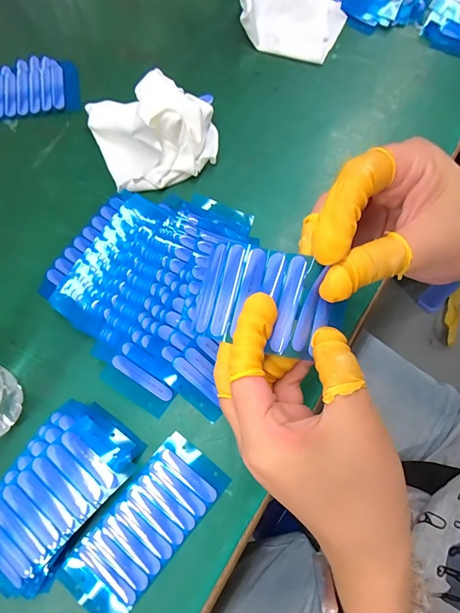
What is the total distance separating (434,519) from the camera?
0.829 feet

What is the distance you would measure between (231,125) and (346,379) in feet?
0.949

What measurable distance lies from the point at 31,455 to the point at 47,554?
6.4 cm

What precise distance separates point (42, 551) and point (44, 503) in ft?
0.095

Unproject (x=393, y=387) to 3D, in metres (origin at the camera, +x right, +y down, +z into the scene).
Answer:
(0.183, 0.094, 0.368)

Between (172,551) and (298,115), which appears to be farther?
(298,115)

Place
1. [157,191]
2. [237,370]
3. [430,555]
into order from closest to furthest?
[237,370] → [430,555] → [157,191]

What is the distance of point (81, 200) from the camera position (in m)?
0.330

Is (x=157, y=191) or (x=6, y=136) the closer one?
(x=157, y=191)

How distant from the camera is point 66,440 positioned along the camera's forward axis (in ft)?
0.743

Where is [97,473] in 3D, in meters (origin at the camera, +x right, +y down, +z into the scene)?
(-0.089, 0.115, 0.217)

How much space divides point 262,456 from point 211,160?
0.273 m

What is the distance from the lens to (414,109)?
0.355 meters

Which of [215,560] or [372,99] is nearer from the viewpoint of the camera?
[215,560]

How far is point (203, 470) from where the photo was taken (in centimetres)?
23.3

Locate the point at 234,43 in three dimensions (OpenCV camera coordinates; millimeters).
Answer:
(5, -262, 397)

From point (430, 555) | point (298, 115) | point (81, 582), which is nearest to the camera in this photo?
point (81, 582)

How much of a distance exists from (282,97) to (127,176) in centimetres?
17.1

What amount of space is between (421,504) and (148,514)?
10.89 inches

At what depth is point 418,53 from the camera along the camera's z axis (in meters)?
0.384

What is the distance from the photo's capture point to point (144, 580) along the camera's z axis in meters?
0.205

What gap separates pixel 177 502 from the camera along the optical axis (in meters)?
0.224

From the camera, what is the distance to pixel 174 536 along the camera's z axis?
215 mm
